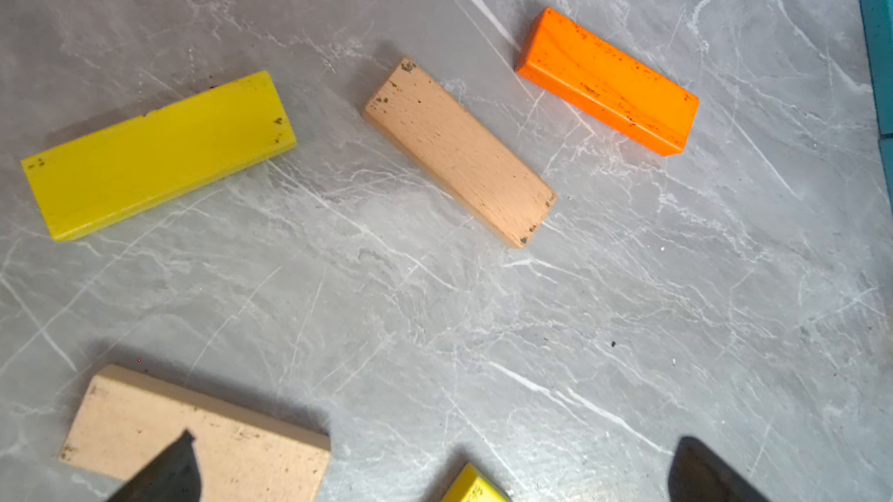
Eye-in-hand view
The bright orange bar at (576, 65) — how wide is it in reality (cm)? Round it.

3 cm

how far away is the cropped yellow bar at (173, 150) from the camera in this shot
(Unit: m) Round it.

The cropped yellow bar at (173, 150) sits about 0.18 m away.

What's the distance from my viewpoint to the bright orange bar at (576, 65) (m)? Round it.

Approximately 0.22 m.

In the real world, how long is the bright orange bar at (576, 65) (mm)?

90 mm end to end.

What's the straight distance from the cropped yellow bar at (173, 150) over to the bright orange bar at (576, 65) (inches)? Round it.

Around 7 in, point to point.

